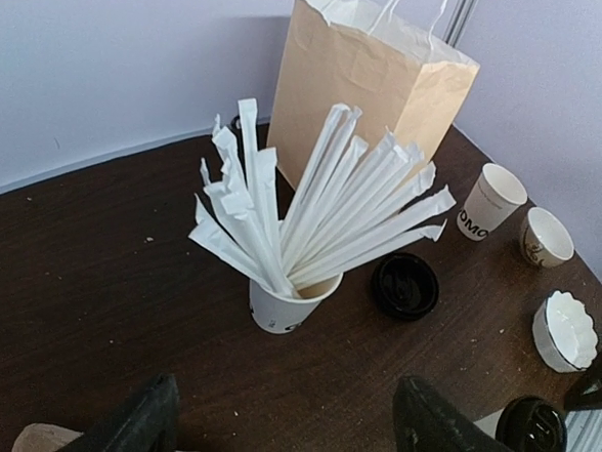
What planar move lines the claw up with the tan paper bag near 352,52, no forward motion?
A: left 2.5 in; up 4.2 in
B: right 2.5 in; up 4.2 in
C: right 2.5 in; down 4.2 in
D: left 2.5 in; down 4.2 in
B: right 2.5 in; up 4.2 in
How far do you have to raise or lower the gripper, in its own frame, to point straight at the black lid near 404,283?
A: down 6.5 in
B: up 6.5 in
A: down 6.5 in
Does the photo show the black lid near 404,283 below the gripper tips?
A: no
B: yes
A: no
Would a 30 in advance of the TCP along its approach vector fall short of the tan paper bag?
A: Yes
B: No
B: No
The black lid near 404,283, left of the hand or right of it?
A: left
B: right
B: right
